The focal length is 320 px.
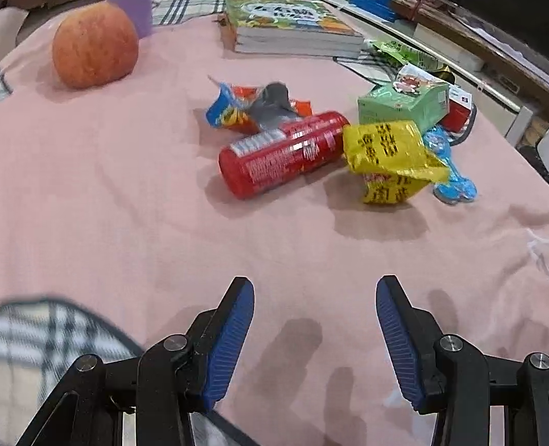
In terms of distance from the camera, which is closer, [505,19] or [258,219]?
[258,219]

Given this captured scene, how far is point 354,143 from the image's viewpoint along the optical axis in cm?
18.5

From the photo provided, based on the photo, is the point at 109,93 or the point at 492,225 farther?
the point at 109,93

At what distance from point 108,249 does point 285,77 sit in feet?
0.756

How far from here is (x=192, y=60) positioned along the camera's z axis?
0.976 ft

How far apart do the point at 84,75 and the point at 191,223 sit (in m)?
0.203

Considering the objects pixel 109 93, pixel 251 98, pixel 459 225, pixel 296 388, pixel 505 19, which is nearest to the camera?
pixel 296 388

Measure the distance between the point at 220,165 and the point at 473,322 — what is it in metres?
0.176

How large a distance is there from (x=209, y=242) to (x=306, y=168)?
77mm

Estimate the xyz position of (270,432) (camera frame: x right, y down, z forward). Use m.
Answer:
(-0.004, 0.087, 0.111)

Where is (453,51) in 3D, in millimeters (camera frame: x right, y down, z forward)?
(682, -668, 957)

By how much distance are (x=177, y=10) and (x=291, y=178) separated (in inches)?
16.41

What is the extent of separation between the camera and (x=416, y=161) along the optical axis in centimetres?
17.7

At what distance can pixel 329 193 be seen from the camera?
19.9cm

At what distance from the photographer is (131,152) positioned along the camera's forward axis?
20.3 centimetres

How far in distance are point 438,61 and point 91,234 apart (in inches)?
14.68

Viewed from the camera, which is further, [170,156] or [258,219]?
[170,156]

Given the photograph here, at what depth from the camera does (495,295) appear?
15.9 centimetres

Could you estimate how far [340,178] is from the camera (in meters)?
0.208

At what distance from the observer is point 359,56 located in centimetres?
35.3

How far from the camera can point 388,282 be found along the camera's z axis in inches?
4.30

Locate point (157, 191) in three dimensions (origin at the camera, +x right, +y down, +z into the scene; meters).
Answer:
(-0.072, -0.018, 0.184)

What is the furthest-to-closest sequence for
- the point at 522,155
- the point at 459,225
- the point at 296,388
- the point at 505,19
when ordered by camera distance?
the point at 505,19
the point at 522,155
the point at 459,225
the point at 296,388
